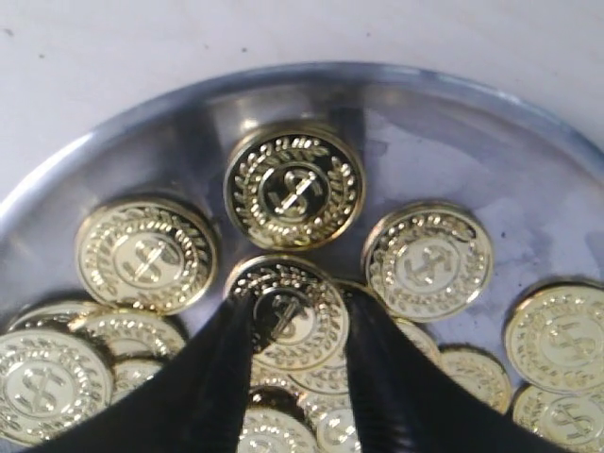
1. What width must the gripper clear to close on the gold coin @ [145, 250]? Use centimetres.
It's about 3.4 centimetres across.
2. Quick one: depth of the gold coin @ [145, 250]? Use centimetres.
It's 11.7 centimetres away.
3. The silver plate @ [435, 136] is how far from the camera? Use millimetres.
Its depth is about 113 millimetres.
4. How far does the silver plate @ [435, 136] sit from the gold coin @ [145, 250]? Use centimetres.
About 7.7 centimetres apart.
